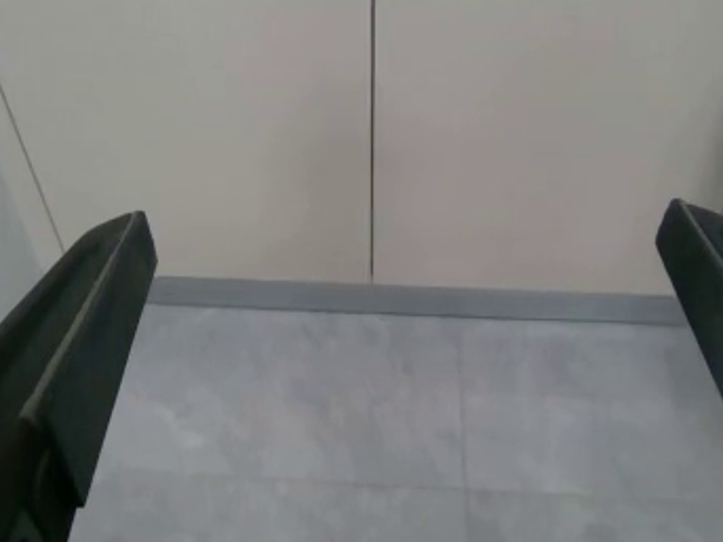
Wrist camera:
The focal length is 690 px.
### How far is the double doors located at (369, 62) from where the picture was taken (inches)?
It's roughly 27.2 in from the lens.

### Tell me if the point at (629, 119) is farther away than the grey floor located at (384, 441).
Nope

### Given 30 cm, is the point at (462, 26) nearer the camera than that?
Nope

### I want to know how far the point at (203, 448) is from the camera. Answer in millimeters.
Approximately 882 mm.

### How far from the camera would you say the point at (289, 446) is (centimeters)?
About 88.4 cm from the camera.

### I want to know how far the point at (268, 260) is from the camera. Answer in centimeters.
It's roughly 90.3 cm from the lens.

